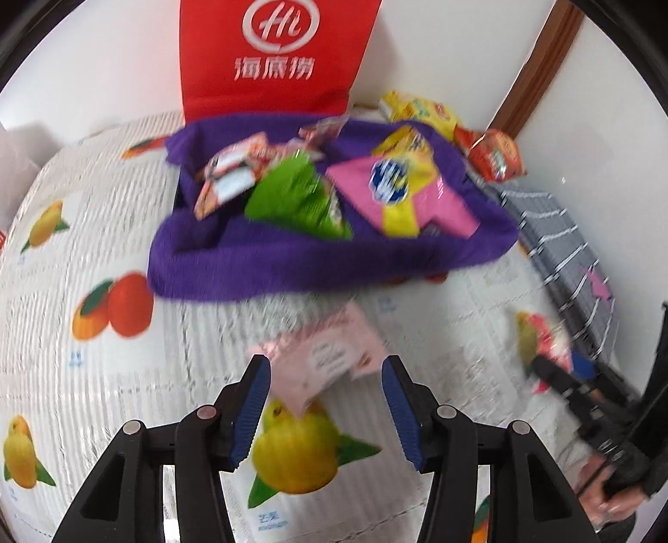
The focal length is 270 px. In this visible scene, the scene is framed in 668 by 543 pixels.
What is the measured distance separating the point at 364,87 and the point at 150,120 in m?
0.377

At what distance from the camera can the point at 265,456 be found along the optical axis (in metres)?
0.120

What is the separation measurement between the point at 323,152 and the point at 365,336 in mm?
219

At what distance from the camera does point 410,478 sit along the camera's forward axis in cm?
12.7

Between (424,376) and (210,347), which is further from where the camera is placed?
(424,376)

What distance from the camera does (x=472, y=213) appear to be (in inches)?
10.96

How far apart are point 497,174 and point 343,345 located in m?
0.400

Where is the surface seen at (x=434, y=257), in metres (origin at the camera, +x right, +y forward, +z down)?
(0.080, 0.202, -0.012)

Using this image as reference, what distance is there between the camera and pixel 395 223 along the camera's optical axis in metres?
0.207

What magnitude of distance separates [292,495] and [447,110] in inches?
23.61

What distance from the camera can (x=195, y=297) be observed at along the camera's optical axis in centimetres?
15.8

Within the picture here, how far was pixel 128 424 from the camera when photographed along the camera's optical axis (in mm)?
55

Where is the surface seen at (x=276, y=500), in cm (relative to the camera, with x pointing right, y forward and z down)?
(-3.1, 10.5, 12.7)

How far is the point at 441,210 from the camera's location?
0.636 feet

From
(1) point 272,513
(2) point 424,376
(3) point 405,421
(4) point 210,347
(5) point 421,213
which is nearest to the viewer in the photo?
(3) point 405,421

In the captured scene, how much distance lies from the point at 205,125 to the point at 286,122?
9.5 cm

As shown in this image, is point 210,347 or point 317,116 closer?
point 210,347

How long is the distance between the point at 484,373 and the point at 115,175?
1.409ft

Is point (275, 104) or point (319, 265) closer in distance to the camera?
point (319, 265)

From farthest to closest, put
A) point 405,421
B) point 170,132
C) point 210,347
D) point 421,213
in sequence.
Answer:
point 170,132 → point 421,213 → point 210,347 → point 405,421

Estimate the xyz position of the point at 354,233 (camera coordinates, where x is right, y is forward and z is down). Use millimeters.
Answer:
(18, 223, -32)

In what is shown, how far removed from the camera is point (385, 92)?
42.8 centimetres

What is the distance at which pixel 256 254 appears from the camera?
0.504 feet
